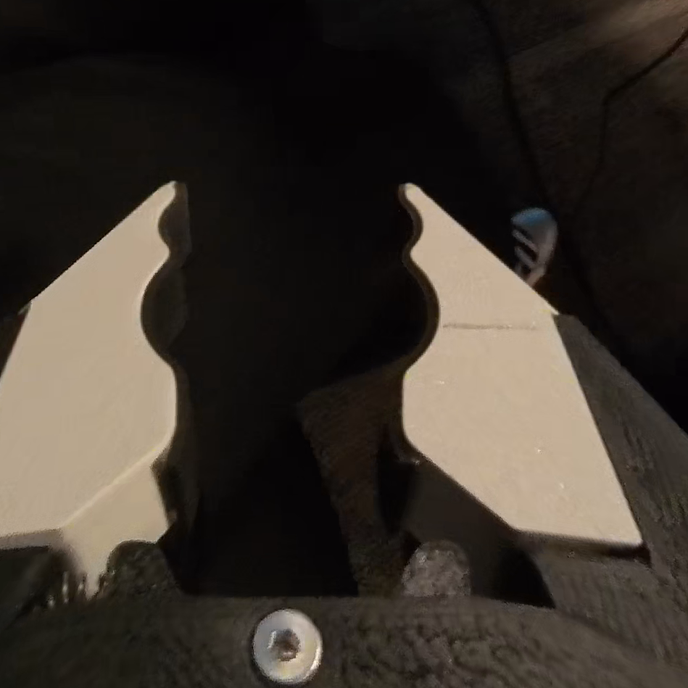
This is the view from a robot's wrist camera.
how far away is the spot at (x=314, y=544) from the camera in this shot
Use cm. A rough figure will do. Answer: 26cm.
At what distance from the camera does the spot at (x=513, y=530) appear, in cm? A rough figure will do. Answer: The spot at (x=513, y=530) sits about 7cm away.
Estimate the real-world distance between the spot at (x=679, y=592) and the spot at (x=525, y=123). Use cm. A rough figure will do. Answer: Roughly 97cm.
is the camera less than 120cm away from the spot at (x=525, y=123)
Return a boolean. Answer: true
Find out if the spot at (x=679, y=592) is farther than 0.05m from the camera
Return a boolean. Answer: true
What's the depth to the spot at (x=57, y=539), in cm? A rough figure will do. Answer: The depth is 6cm.
